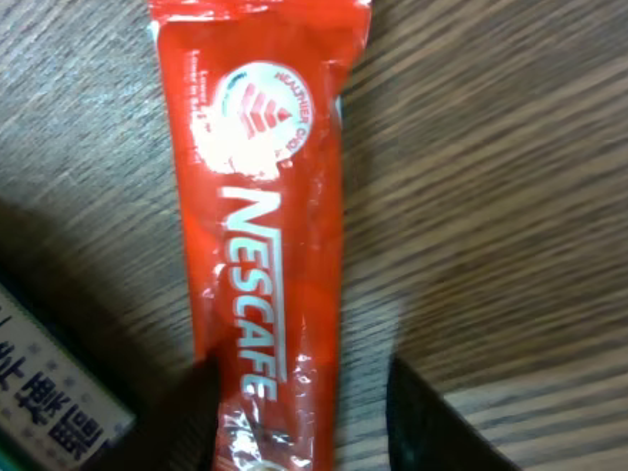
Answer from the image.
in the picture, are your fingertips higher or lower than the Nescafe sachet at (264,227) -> lower
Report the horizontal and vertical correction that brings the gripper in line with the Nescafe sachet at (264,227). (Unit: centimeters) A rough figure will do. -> 1 to the left, 4 up
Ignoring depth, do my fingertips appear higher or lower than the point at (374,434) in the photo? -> higher
